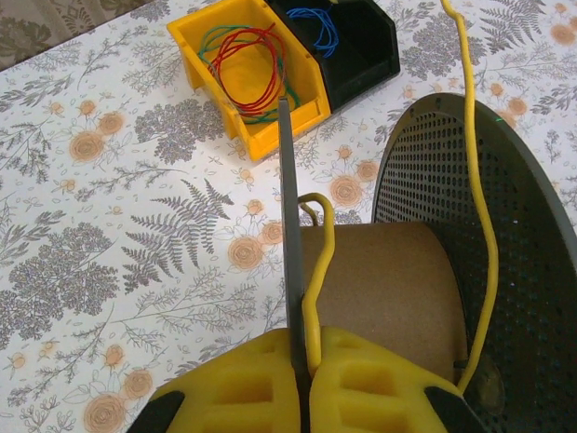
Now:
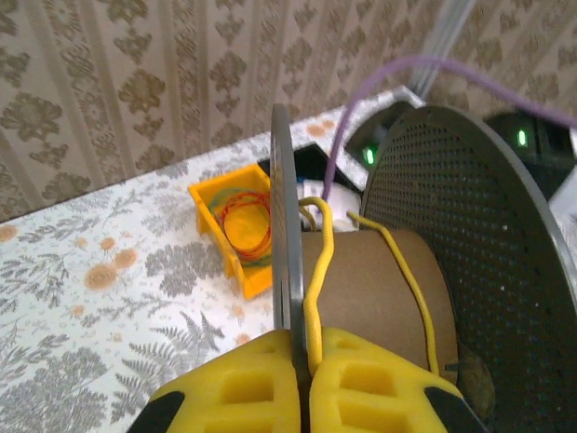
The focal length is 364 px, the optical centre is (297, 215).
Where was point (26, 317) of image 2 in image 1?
[15, 194]
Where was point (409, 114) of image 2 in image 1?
moved
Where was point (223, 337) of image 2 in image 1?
[232, 204]
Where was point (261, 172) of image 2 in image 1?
[258, 0]
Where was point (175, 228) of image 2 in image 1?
[163, 84]
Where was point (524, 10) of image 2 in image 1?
out of view
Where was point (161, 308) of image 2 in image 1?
[160, 177]
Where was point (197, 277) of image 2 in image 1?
[196, 140]
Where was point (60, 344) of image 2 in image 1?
[58, 220]
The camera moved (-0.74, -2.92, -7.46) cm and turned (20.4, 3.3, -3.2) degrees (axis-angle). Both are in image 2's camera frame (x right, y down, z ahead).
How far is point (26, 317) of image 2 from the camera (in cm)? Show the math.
Match in image 1: (15, 194)
Lens distortion: small
Without the rotation = (15, 194) rotated by (-20.4, -3.3, 3.2) degrees = (-34, 311)
Disparity in x = -34 − 26 = -60 px
Pixels from centre = -34 − 297 = -331 px
Depth = (focal length × move right − pixels from centre × move ahead) / disparity = (364 × (-0.74) − (-331) × (-7.46)) / (-60) = (-269.36 − 2469.26) / (-60) = -2738.62 / (-60) = 45.6 cm
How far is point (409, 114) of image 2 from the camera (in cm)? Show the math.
Match in image 1: it moved, so can't triangulate
Depth by eye ≈ 16.3 cm
